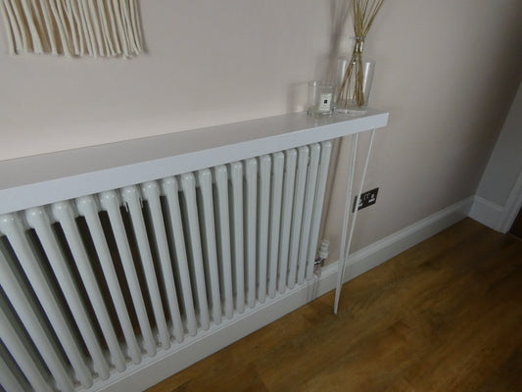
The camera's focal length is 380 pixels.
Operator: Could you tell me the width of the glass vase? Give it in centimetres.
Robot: approx. 8.8 cm
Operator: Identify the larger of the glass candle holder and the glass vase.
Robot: the glass vase
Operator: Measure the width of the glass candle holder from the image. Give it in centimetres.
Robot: approx. 5.9 cm
